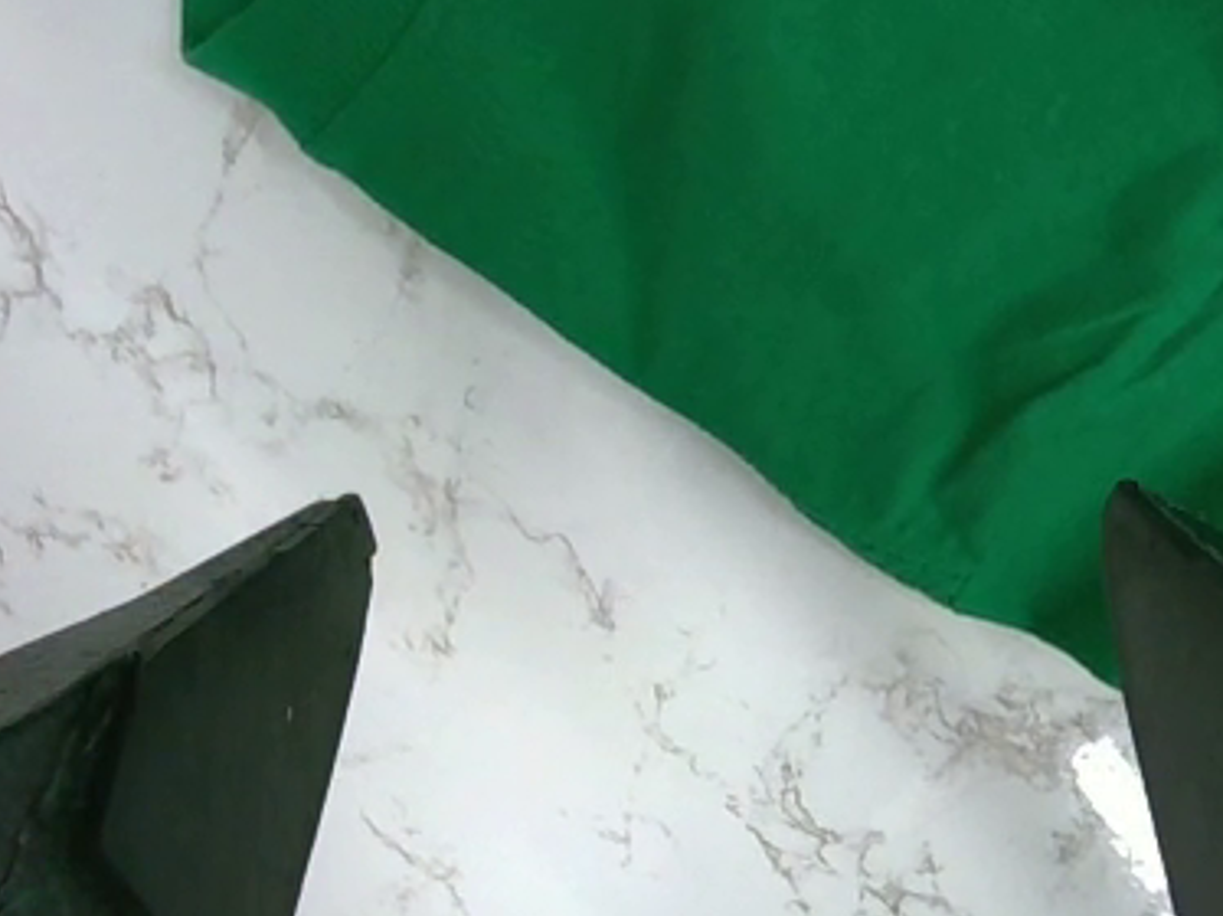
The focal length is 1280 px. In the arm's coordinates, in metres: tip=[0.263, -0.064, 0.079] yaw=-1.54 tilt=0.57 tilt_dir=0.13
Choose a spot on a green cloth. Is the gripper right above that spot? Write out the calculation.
Green cloth: pixel (1034, 40)
Where the gripper would land: (761, 356)
Offset right in the image ≈ 0.042 m
Offset up in the image ≈ 0.051 m
Image right, in the arm's axes = (cos(yaw), sin(yaw)) = (cos(-1.54), sin(-1.54)) = (0.031, -1.000)
Image up, in the arm's axes = (-sin(yaw), cos(yaw)) = (1.000, 0.031)
Move = offset right × image right + offset up × image up = 0.042 × (0.031, -1.000) + 0.051 × (1.000, 0.031) = (0.052, -0.040) m
Goal = tip + move = (0.263, -0.064) + (0.052, -0.040) = (0.315, -0.104) m
Length of the move = √(0.052² + (-0.040)²) = 0.066 m
Lined up (within 0.02 m)? 0.066 ≥ 0.02, so no
